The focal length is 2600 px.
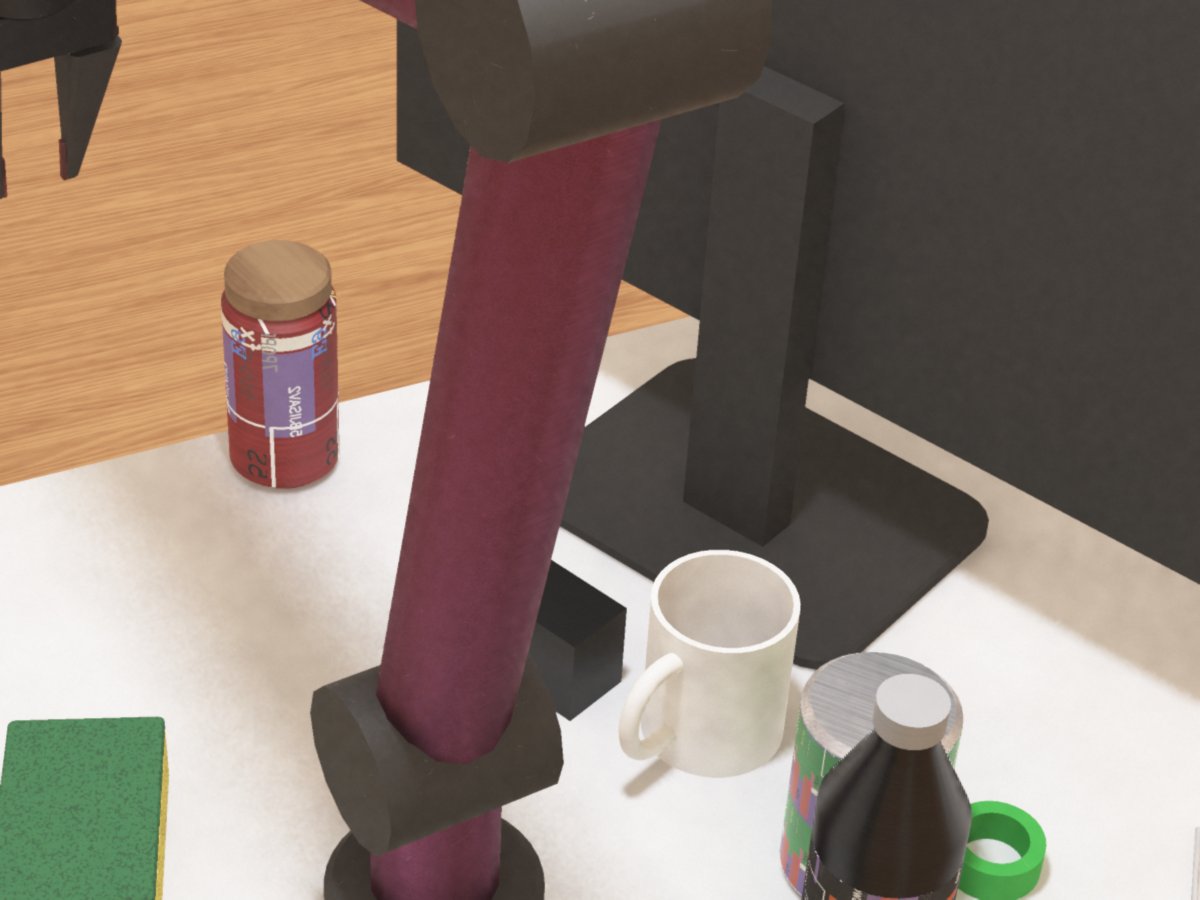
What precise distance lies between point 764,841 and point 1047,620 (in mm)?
227

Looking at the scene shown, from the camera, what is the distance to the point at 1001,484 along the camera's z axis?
57.75 inches

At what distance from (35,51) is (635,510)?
0.400m

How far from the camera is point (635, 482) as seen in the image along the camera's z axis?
1.437 meters

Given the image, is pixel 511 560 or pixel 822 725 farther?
pixel 822 725

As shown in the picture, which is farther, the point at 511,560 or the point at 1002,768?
the point at 1002,768

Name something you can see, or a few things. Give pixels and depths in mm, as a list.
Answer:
- monitor [911, 287]: 1275 mm

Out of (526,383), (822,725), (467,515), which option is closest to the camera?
(526,383)

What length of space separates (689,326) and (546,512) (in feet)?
2.020

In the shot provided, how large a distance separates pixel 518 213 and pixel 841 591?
587 mm

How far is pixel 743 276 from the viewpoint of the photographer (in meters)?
1.309

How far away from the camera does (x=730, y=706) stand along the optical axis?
49.28 inches

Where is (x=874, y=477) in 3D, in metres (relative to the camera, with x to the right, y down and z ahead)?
(0.153, 0.015, 1.450)

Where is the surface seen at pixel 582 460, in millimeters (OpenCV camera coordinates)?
(-10, 6, 1449)

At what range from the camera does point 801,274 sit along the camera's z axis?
129.0 centimetres

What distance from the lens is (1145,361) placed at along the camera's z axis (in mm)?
1201

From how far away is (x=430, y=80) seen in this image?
4.711ft

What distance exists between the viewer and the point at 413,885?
3.746 ft
